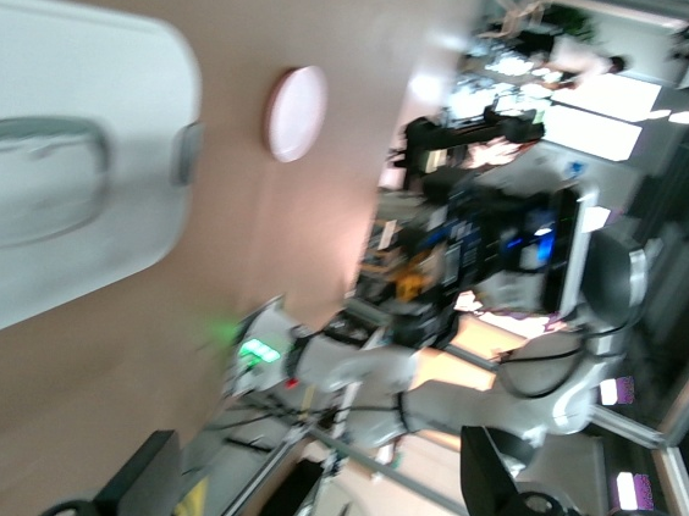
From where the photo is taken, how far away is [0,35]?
300 millimetres

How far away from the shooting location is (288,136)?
3.099ft

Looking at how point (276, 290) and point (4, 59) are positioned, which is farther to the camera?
point (276, 290)

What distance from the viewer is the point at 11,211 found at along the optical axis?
34.8 centimetres

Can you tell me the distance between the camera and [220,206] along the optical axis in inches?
33.07

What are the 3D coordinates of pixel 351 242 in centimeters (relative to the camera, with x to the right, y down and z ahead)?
(2.4, -5.4, 160.9)

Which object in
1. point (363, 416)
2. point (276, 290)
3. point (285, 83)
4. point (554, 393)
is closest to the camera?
point (554, 393)

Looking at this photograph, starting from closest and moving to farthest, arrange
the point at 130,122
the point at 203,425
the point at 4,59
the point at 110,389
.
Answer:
the point at 4,59, the point at 130,122, the point at 110,389, the point at 203,425

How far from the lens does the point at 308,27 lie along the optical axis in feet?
2.89

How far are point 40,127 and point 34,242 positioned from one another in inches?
3.53

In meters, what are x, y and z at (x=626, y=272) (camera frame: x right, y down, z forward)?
(0.280, 0.015, 0.462)

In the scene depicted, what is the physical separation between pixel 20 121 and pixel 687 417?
170.4cm

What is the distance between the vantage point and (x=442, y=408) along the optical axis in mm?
862

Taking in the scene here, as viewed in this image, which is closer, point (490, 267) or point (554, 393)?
point (490, 267)

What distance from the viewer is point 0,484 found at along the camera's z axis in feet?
2.03

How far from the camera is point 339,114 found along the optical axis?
1142 mm

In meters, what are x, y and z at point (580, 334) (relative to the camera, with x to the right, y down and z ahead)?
(0.308, 0.100, 0.608)

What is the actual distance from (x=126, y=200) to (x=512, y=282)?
36.1 centimetres

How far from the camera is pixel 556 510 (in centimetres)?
10.1

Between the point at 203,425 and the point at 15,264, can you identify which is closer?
the point at 15,264

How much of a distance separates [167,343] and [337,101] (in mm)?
658

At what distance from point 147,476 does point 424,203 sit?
12.37 inches

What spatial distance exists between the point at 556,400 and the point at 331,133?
2.538ft
